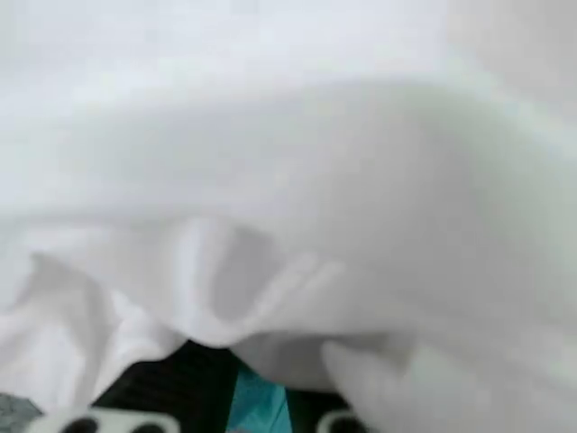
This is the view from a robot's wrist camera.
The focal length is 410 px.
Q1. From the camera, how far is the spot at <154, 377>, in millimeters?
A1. 95 millimeters.

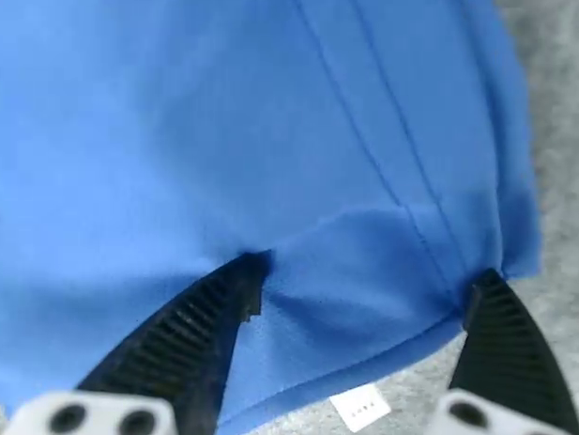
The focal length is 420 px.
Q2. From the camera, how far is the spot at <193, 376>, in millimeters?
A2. 87 millimeters.

